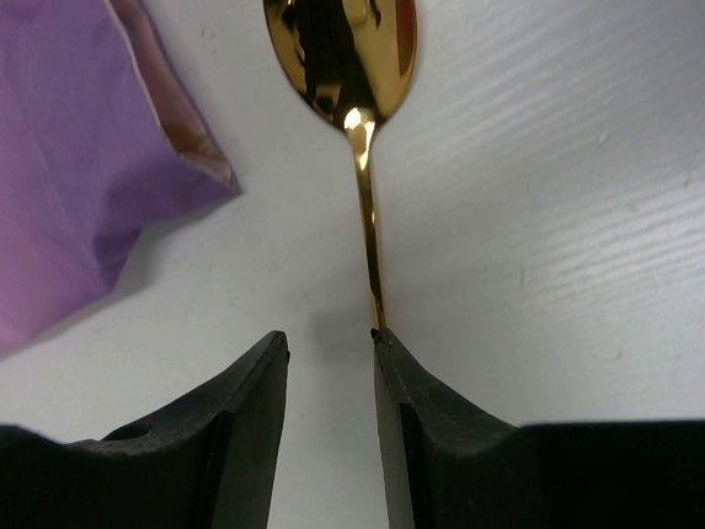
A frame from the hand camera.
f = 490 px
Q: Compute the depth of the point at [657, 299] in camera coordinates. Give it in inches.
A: 5.9
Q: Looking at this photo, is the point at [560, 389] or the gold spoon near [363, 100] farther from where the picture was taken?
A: point at [560, 389]
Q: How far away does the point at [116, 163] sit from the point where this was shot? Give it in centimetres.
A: 13.0
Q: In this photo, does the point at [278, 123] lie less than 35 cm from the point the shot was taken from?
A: Yes.
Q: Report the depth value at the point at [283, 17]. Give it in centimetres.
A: 13.9
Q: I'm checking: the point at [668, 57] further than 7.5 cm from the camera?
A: Yes.
